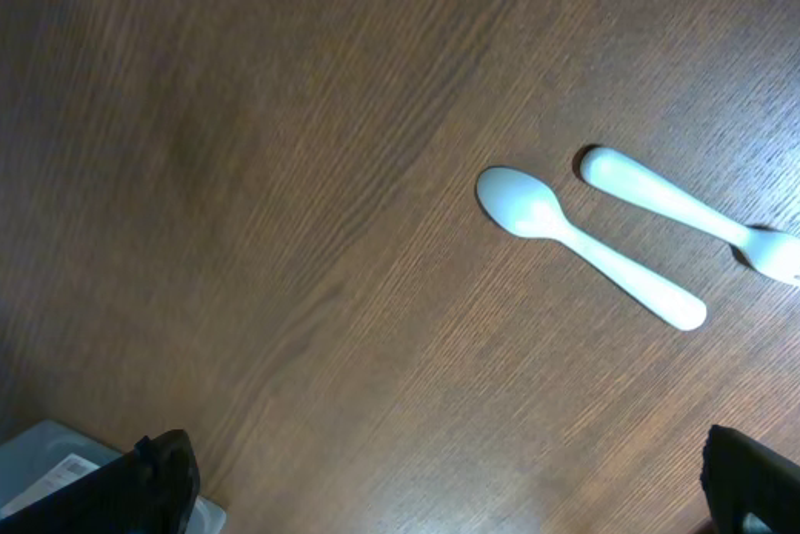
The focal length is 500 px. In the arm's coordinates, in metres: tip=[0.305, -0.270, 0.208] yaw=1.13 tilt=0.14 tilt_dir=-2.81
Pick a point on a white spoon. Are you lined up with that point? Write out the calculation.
White spoon: at (519, 199)
Spot straight below the gripper: (474, 217)
Offset right in the image ≈ 0.026 m
Offset up in the image ≈ 0.013 m
Image right, in the arm's axes = (cos(yaw), sin(yaw)) = (cos(1.13), sin(1.13)) = (0.427, 0.904)
Image up, in the arm's axes = (-sin(yaw), cos(yaw)) = (-0.904, 0.427)
Move = offset right × image right + offset up × image up = 0.026 × (0.427, 0.904) + 0.013 × (-0.904, 0.427) = (-0.001, 0.029) m
Target = tip + move = (0.305, -0.270) + (-0.001, 0.029) = (0.304, -0.241) m
Distance to move = √((-0.001)² + 0.029²) = 0.029 m
Lined up (within 0.02 m)? 0.029 ≥ 0.02, so no
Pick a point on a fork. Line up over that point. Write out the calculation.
Fork: at (785, 259)
Spot straight below the gripper: (474, 217)
Offset right in the image ≈ 0.175 m
Offset up in the image ≈ -0.016 m
Image right, in the arm's axes = (cos(yaw), sin(yaw)) = (cos(1.13), sin(1.13)) = (0.427, 0.904)
Image up, in the arm's axes = (-sin(yaw), cos(yaw)) = (-0.904, 0.427)
Move = offset right × image right + offset up × image up = 0.175 × (0.427, 0.904) + (-0.016) × (-0.904, 0.427) = (0.089, 0.151) m
Target = tip + move = (0.305, -0.270) + (0.089, 0.151) = (0.394, -0.119) m
Distance to move = √(0.089² + 0.151²) = 0.175 m
Lined up already (within 0.02 m)? 0.175 ≥ 0.02, so no
